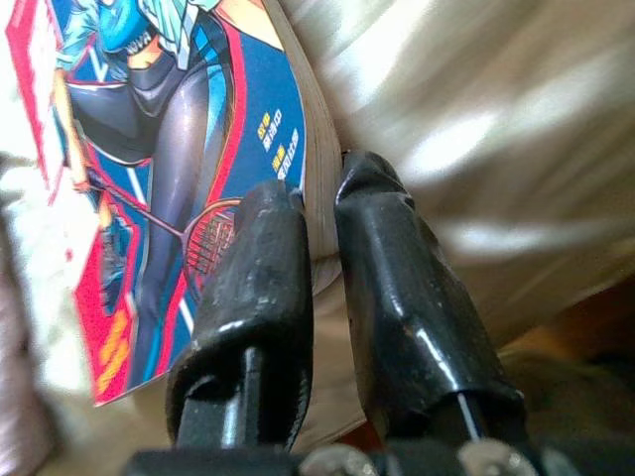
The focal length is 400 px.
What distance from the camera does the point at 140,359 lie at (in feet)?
0.497

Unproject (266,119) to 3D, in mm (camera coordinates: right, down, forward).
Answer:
(-14, -33, 113)

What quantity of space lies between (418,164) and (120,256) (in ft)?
0.390

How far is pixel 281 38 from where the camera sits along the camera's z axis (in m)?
0.114

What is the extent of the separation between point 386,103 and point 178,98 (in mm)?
71

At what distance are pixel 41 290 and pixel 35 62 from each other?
0.111m

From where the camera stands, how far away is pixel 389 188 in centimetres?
8.9

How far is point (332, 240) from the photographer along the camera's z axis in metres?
0.094

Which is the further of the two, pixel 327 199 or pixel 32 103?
pixel 32 103

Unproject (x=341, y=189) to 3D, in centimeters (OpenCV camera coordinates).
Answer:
(0.6, -1.0, 8.8)

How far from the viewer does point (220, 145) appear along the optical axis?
0.122 meters

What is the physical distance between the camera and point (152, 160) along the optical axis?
14.3cm

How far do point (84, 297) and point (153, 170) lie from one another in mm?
66

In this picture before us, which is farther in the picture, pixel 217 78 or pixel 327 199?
pixel 217 78

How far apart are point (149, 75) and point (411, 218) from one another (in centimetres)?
11.6

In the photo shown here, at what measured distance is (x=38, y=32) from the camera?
179mm

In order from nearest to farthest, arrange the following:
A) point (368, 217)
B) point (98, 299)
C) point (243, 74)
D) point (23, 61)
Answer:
point (368, 217) < point (243, 74) < point (98, 299) < point (23, 61)

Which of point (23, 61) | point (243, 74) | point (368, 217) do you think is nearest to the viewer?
point (368, 217)

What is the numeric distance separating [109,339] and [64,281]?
0.174 feet

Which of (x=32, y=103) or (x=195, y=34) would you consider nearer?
(x=195, y=34)

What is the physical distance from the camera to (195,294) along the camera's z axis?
5.30 inches

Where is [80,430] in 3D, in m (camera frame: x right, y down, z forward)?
(-0.110, 0.093, 0.187)

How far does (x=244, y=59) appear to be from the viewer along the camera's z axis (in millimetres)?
116
